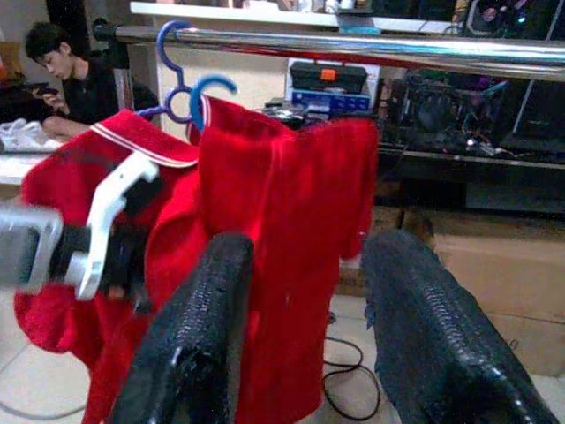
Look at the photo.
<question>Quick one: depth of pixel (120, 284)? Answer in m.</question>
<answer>0.289 m</answer>
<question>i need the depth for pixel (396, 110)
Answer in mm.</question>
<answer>1014 mm</answer>
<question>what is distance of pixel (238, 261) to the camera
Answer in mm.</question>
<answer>82 mm</answer>
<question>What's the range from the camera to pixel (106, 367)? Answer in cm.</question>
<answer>37.9 cm</answer>
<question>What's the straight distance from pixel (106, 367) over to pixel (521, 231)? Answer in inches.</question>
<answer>40.0 in</answer>
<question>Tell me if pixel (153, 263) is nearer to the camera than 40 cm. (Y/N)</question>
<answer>Y</answer>
